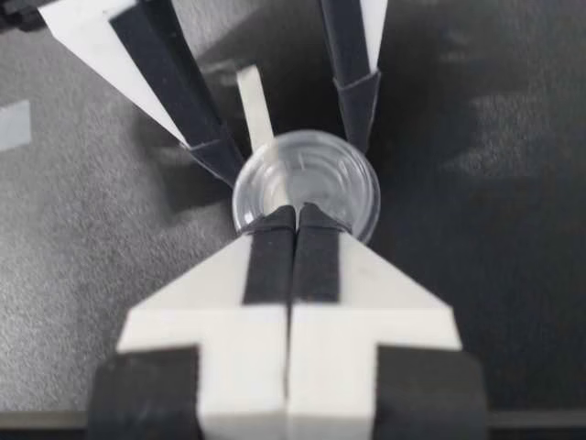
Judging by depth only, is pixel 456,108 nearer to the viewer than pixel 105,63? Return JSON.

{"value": false}

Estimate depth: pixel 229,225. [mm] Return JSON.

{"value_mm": 222}

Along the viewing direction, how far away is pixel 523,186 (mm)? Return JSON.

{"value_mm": 203}

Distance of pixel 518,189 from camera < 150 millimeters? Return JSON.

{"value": false}

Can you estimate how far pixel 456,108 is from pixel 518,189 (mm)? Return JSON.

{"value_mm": 38}

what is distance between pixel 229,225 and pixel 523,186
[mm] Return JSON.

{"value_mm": 107}

